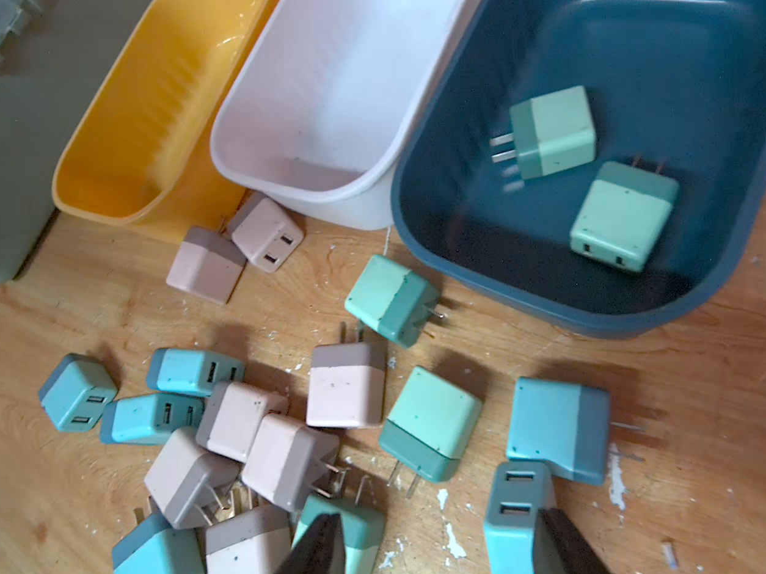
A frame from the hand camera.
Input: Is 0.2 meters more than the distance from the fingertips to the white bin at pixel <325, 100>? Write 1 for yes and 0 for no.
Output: 0
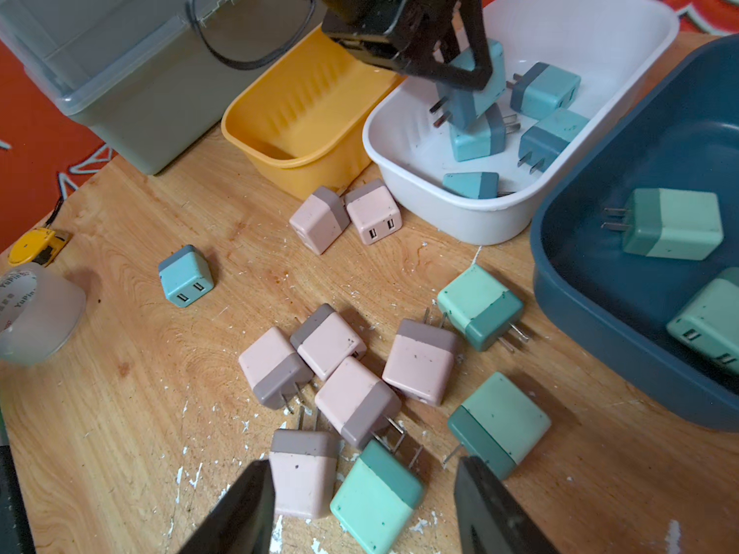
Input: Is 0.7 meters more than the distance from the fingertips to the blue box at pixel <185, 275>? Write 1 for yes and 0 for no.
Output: 1
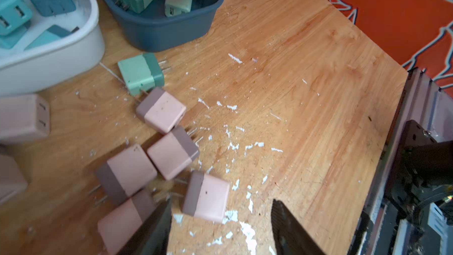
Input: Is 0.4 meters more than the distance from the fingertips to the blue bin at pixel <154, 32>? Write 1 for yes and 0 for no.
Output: 1
